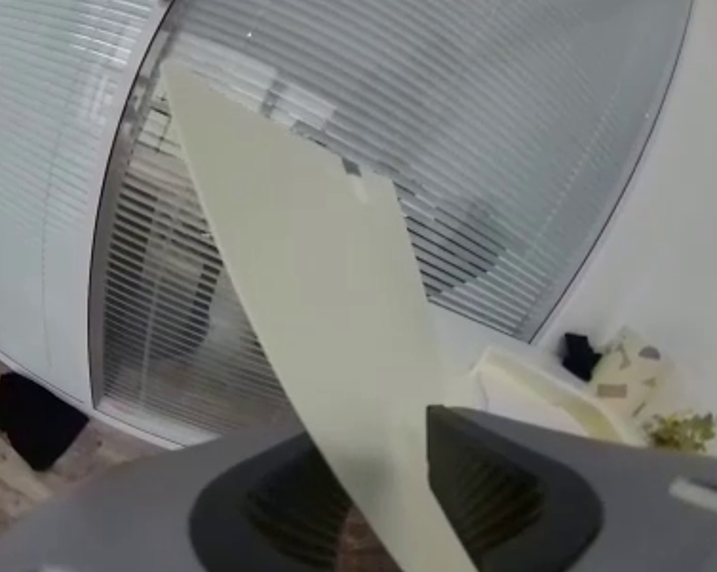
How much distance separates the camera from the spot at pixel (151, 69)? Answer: 14.6 inches
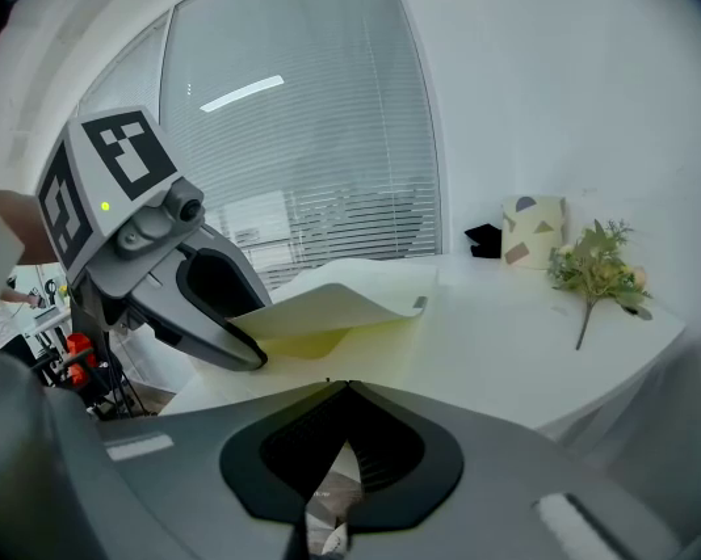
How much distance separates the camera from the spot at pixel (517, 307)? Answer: 10.5 inches
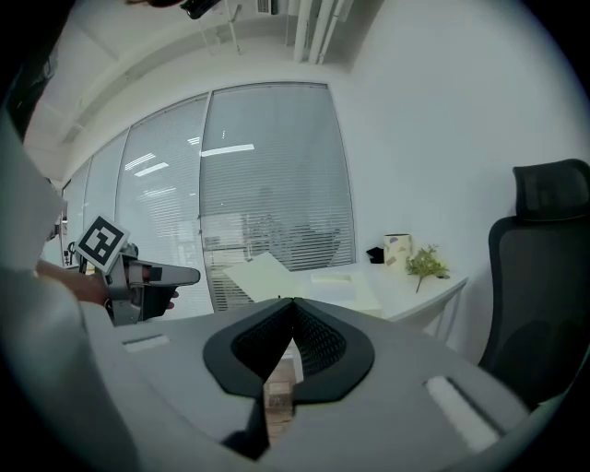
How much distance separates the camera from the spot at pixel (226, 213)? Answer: 34.6 inches
